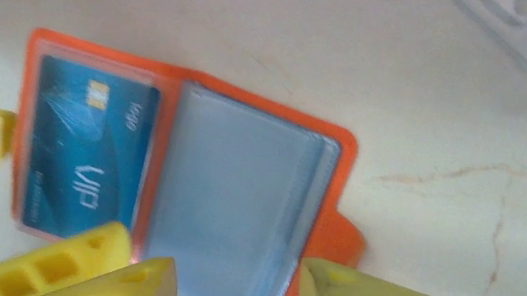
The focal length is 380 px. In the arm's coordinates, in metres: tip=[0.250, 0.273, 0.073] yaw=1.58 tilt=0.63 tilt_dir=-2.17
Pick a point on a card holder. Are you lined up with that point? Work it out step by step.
Card holder: pixel (232, 191)
Going straight down, the gripper lands at: (313, 216)
Error right in the image ≈ -0.033 m
Error up in the image ≈ 0.005 m
Image right, in the arm's axes = (cos(yaw), sin(yaw)) = (cos(1.58), sin(1.58)) = (-0.009, 1.000)
Image up, in the arm's axes = (-sin(yaw), cos(yaw)) = (-1.000, -0.009)
Move = error right × image right + error up × image up = -0.033 × (-0.009, 1.000) + 0.005 × (-1.000, -0.009) = (-0.005, -0.033) m
Target = tip + move = (0.250, 0.273) + (-0.005, -0.033) = (0.245, 0.240) m
Length of the move = √((-0.005)² + (-0.033)²) = 0.033 m
Lined up (within 0.02 m)? 0.033 ≥ 0.02, so no
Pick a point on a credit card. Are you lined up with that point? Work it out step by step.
Credit card: pixel (95, 115)
Going straight down, the gripper lands at: (313, 216)
Error right in the image ≈ -0.090 m
Error up in the image ≈ 0.036 m
Image right, in the arm's axes = (cos(yaw), sin(yaw)) = (cos(1.58), sin(1.58)) = (-0.009, 1.000)
Image up, in the arm's axes = (-sin(yaw), cos(yaw)) = (-1.000, -0.009)
Move = error right × image right + error up × image up = -0.090 × (-0.009, 1.000) + 0.036 × (-1.000, -0.009) = (-0.035, -0.090) m
Target = tip + move = (0.250, 0.273) + (-0.035, -0.090) = (0.215, 0.183) m
Length of the move = √((-0.035)² + (-0.090)²) = 0.097 m
Lined up (within 0.02 m)? 0.097 ≥ 0.02, so no
